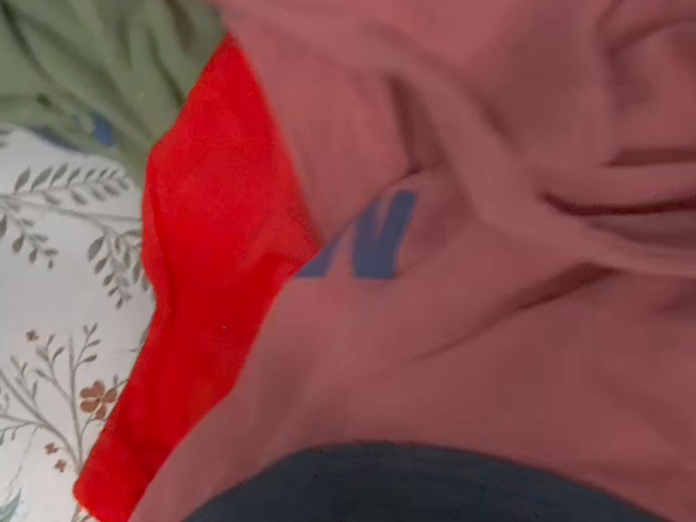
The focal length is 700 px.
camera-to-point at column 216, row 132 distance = 215 millimeters
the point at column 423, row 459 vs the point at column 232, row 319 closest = the point at column 423, row 459
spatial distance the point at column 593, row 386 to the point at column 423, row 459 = 36 millimeters
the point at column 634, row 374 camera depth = 137 millimeters
